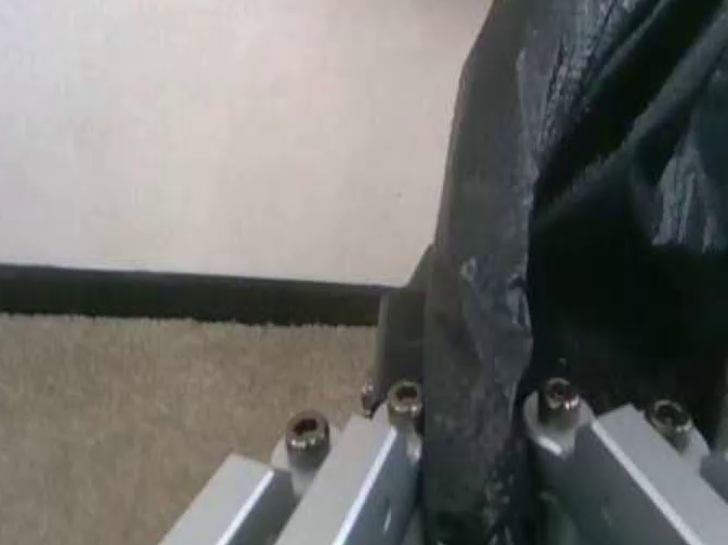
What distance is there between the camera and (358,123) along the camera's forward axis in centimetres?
50.7

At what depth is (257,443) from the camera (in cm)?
58.3

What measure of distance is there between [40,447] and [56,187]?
18.7cm

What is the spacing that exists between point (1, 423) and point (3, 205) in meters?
0.157

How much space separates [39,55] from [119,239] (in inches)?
6.59

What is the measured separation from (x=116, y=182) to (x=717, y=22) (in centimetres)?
51.2

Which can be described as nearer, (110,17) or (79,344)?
(110,17)

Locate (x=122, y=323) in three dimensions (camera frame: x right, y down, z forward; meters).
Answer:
(-0.267, 0.042, 0.618)

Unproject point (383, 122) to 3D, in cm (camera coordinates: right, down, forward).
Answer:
(2.0, -10.9, 50.7)

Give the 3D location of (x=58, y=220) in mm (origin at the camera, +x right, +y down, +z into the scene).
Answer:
(-297, -39, 543)

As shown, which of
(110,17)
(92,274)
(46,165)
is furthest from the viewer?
(92,274)

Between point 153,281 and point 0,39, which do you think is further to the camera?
point 153,281

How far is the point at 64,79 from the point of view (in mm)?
451

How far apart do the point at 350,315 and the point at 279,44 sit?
296 mm

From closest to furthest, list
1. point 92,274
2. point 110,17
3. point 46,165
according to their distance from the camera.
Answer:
point 110,17
point 46,165
point 92,274

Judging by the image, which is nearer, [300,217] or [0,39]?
[0,39]

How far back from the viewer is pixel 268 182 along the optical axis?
54.0cm

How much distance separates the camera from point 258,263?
0.614m

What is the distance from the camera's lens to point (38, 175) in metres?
0.507

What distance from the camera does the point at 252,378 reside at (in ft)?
2.033

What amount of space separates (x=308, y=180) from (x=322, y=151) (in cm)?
3.2

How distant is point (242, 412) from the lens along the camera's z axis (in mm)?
597

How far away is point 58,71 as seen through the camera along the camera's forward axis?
1.463ft
